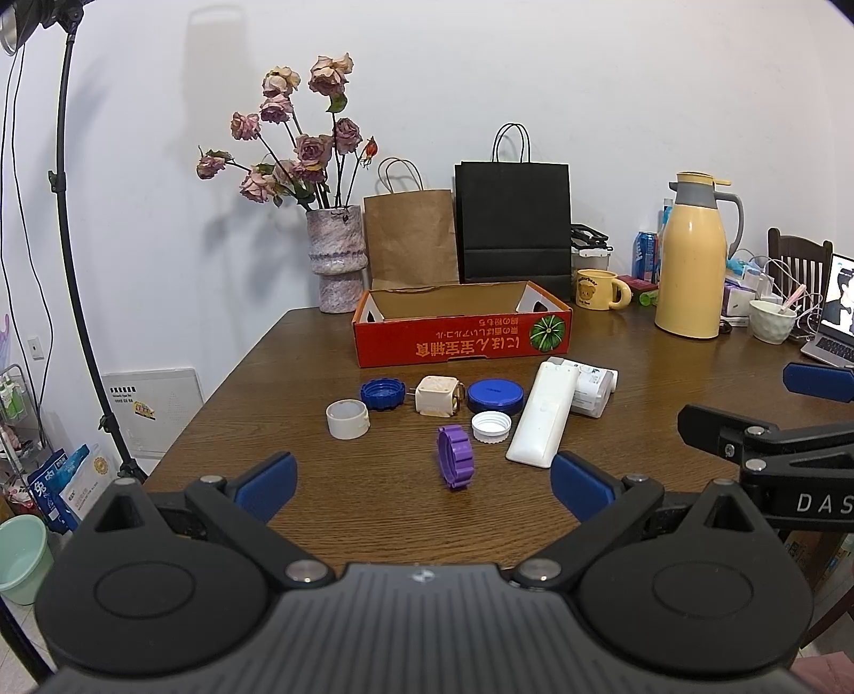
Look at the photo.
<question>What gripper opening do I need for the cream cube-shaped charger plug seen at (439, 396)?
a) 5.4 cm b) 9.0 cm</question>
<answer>a</answer>
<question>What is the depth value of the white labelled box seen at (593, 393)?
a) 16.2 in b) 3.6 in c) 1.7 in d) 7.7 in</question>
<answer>a</answer>
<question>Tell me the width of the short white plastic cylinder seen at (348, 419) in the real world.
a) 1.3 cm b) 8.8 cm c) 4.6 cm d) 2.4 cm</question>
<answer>c</answer>
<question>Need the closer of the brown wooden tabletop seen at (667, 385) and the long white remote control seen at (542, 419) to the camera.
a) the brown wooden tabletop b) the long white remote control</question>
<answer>b</answer>
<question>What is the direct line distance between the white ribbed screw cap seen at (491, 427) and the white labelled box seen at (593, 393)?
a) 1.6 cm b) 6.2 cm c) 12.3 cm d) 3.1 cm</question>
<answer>c</answer>
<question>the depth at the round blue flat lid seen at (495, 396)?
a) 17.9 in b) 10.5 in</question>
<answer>a</answer>
